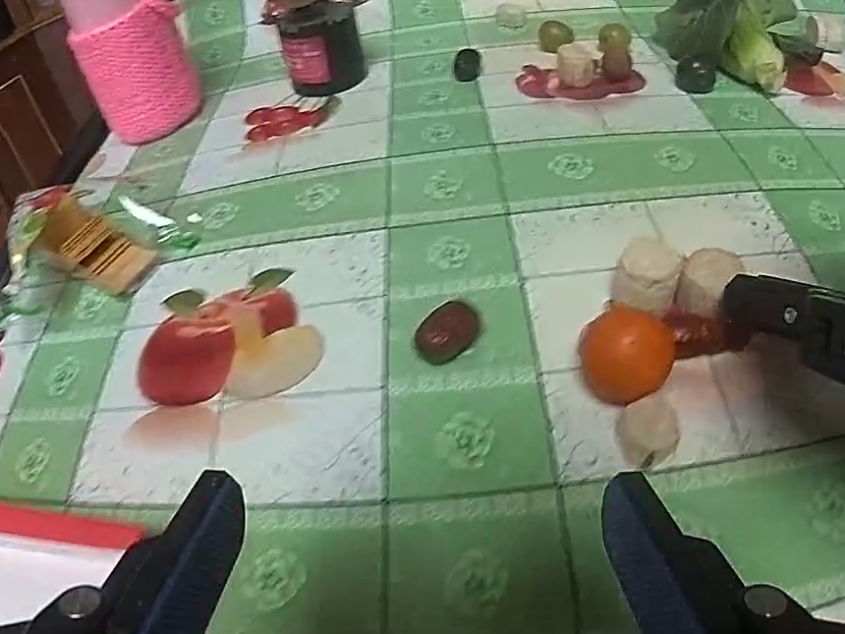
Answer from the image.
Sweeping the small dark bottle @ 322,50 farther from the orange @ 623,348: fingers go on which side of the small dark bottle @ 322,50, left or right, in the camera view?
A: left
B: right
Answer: B
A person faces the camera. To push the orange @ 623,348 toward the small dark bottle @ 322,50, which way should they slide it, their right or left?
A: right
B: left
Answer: A
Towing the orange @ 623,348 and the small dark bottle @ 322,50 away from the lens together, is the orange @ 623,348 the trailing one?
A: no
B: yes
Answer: B
